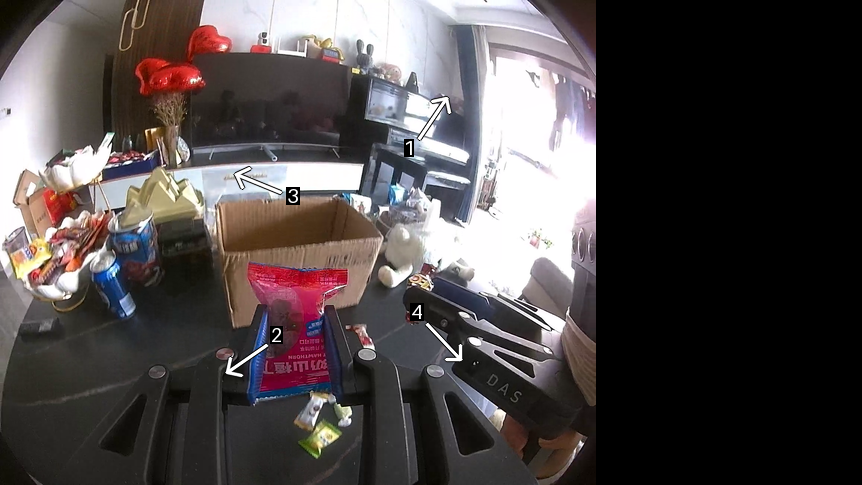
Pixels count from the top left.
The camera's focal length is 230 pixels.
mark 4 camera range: 3.0 in
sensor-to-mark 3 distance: 19.3 in
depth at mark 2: 2.8 in
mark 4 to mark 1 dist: 103.1 in
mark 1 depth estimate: 60.4 in
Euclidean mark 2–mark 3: 19.2 in
